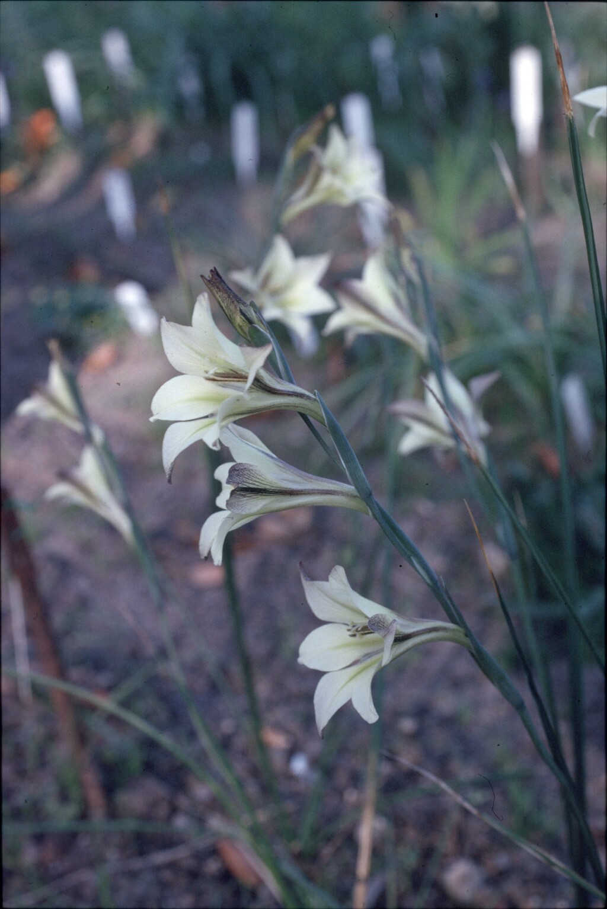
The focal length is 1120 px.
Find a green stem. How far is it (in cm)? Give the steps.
Location: (569, 553)
Edge pixels: (524, 217), (583, 867)
Apparent size = √((583 - 524)² + (867 - 217)²) = 653 px
Actual size ≈ 31.2 cm
Depth = focal length · actual size / apparent size = 1120 · 31.2 / 653 = 53.5 cm
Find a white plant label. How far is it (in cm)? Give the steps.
Location: (526, 98)
Edge pixels: (525, 44), (527, 156)
Apparent size = √((527 - 525)² + (156 - 44)²) = 112 px
Actual size ≈ 13.0 cm
Depth = focal length · actual size / apparent size = 1120 · 13.0 / 112 = 130.0 cm
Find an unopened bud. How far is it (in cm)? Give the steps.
Location: (235, 308)
Edge pixels: (209, 275), (258, 343)
Apparent size = √((258 - 209)² + (343 - 275)²) = 84 px
Actual size ≈ 2.9 cm
Depth = focal length · actual size / apparent size = 1120 · 2.9 / 84 = 38.7 cm
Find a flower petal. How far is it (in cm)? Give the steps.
Location: (336, 647)
Edge pixels: (299, 652), (383, 643)
Apparent size = √((383 - 299)² + (652 - 643)²) = 84 px
Actual size ≈ 3.1 cm
Depth = focal length · actual size / apparent size = 1120 · 3.1 / 84 = 41.3 cm
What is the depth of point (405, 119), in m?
1.76
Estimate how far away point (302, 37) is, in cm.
178.3
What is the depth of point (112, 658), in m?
0.83
